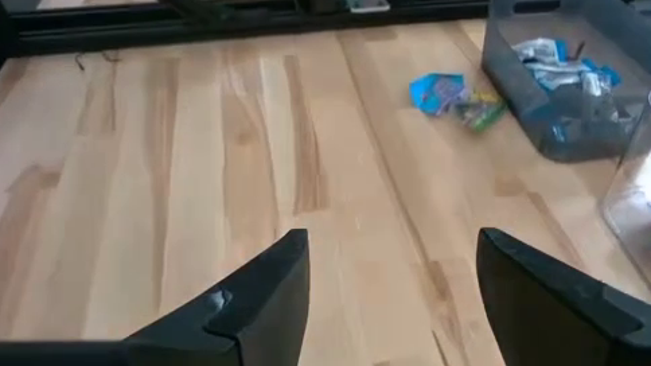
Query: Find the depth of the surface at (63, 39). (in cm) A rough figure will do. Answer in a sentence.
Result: The depth of the surface at (63, 39) is 51 centimeters.
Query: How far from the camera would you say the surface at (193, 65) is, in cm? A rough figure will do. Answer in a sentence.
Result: The distance between the lens and the surface at (193, 65) is 50 centimeters.
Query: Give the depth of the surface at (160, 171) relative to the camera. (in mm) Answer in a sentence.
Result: The surface at (160, 171) has a depth from the camera of 391 millimeters.
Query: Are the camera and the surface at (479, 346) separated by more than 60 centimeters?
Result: Nope.
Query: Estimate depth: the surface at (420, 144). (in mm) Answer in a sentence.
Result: From where the picture was taken, the surface at (420, 144) is about 407 millimeters away.
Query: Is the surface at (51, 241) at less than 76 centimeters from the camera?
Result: Yep.
